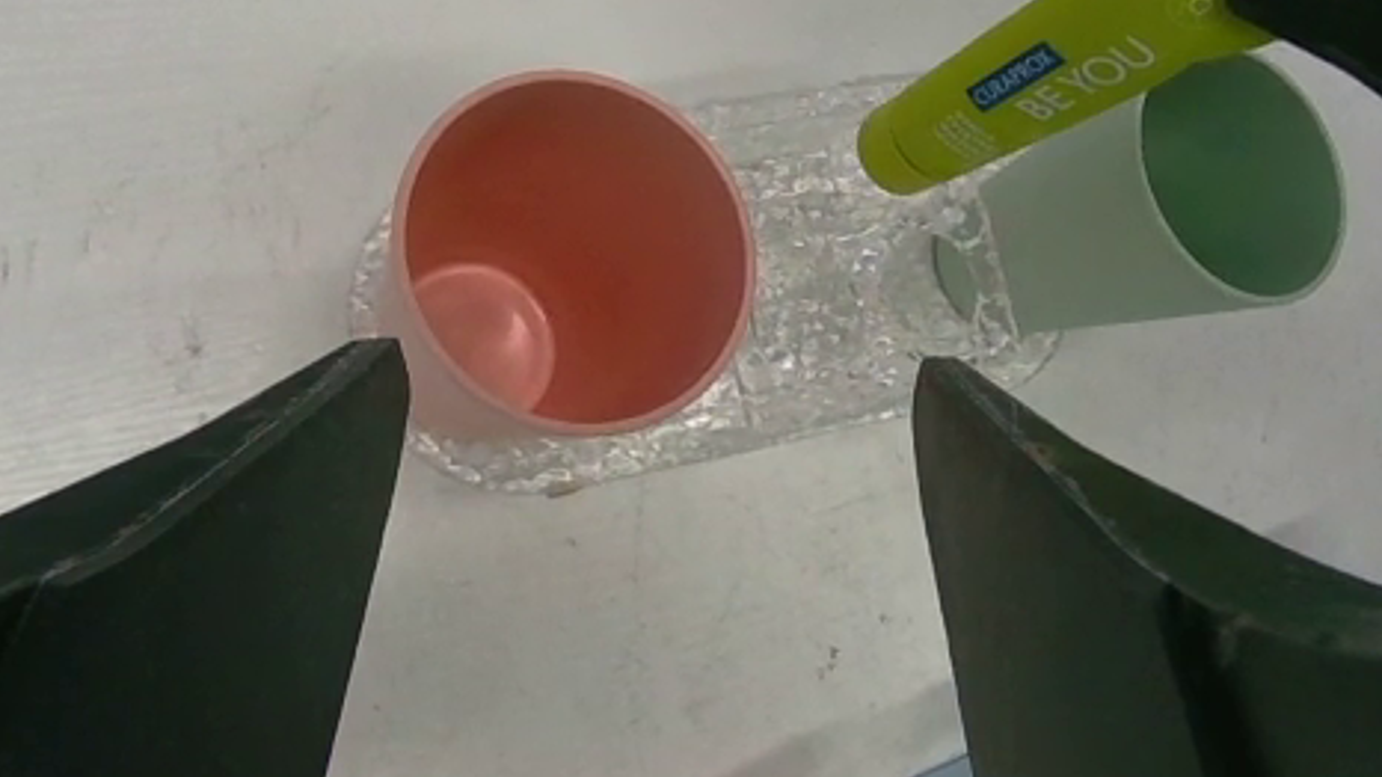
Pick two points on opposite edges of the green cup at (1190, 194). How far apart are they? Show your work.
True size ≈ 11.3 cm
Edges: (993, 240), (1337, 161)
Apparent size = sqrt((1337 - 993)^2 + (240 - 161)^2) = 353 px
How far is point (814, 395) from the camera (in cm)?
43.1
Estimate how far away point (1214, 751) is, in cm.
6.1
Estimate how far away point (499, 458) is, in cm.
38.0
